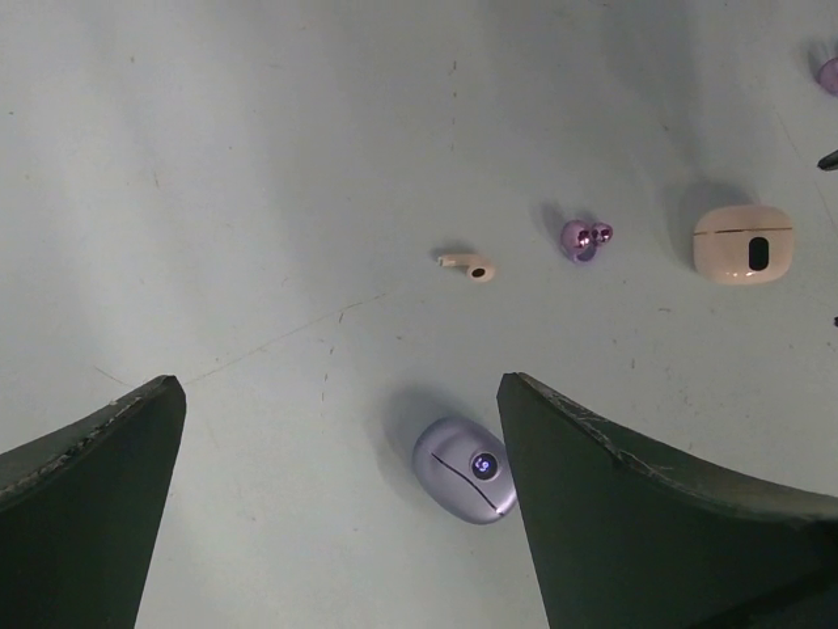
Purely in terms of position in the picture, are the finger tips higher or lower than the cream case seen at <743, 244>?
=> lower
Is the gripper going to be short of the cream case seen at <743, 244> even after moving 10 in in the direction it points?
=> no
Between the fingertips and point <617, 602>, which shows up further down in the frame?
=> point <617, 602>
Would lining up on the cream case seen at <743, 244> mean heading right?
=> yes
